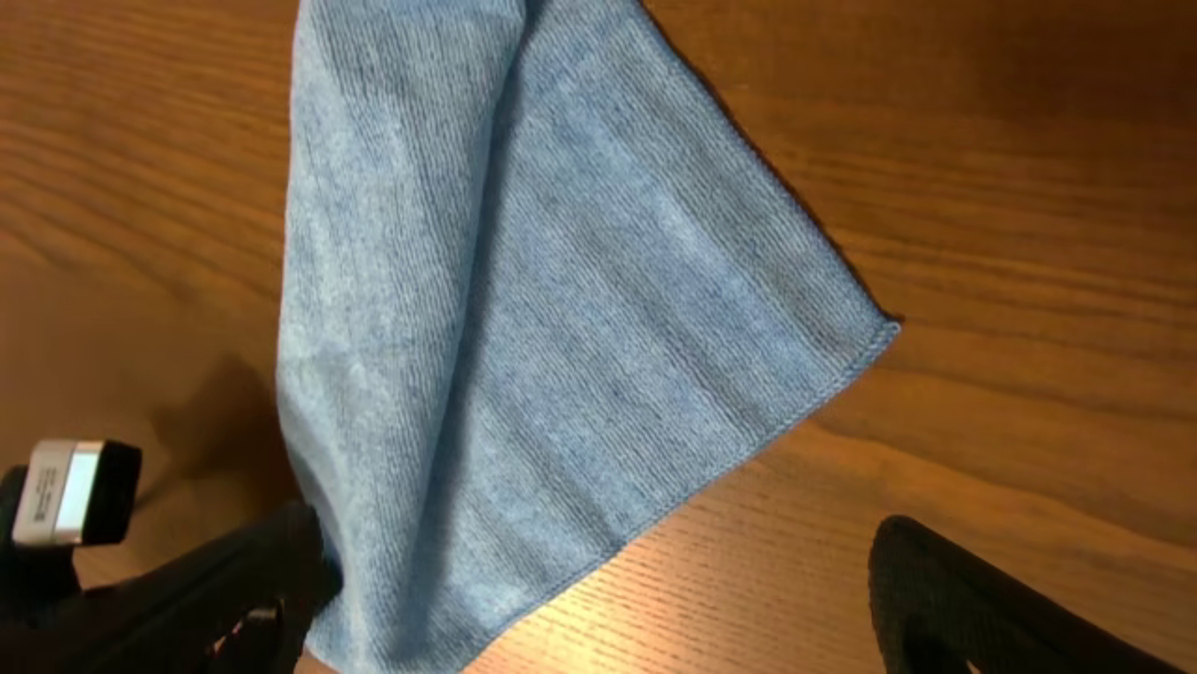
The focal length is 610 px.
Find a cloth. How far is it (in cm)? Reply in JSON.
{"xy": [580, 311], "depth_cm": 22.9}
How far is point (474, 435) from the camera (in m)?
0.248
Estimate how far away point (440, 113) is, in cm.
22.4
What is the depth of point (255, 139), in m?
0.270
